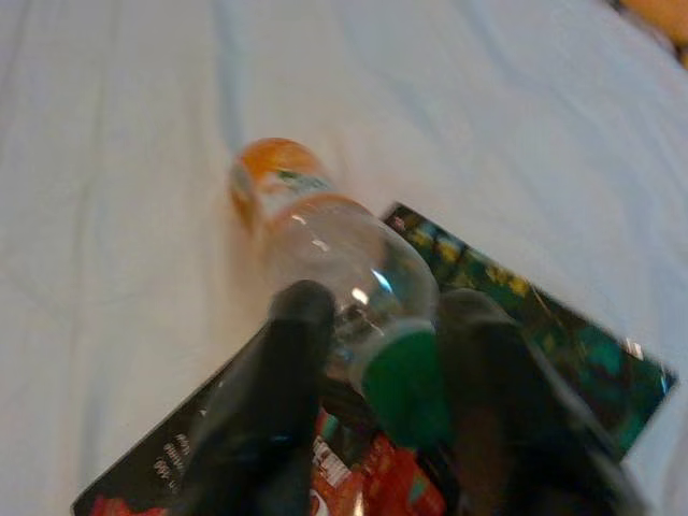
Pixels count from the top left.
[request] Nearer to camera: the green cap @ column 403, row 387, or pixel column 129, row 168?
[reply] the green cap @ column 403, row 387
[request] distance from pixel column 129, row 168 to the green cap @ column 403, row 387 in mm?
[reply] 284 mm
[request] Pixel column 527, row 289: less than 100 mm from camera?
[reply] no
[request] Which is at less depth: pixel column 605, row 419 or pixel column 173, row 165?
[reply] pixel column 605, row 419
